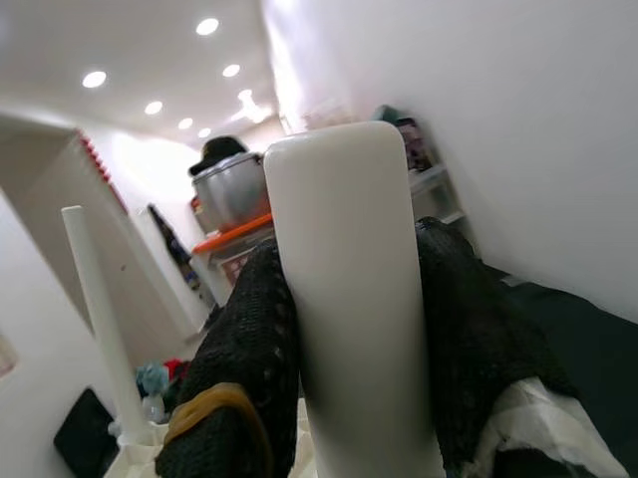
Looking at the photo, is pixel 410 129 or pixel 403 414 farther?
pixel 410 129

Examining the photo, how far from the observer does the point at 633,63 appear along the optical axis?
42.1cm

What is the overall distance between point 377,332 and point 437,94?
90.6 centimetres

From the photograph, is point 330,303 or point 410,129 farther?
point 410,129

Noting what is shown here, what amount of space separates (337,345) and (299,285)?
0.041 ft

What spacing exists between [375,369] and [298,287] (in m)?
0.02

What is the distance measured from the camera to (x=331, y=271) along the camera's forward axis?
0.07 m

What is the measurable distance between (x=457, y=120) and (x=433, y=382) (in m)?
0.87

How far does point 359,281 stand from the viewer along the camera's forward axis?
0.07 m

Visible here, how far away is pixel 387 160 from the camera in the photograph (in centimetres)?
6.9

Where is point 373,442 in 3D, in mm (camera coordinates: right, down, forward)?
(11, 39, 75)

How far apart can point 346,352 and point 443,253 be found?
2.7 centimetres

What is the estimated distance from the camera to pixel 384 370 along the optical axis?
71 mm

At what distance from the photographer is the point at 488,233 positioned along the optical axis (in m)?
0.91

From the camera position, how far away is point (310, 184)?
0.225 feet

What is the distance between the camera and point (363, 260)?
69 millimetres

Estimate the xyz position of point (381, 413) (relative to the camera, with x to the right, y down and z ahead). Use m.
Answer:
(0.012, 0.033, 0.072)

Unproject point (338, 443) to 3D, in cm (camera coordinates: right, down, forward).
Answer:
(0.4, 4.1, 7.8)

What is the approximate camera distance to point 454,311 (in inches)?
2.62
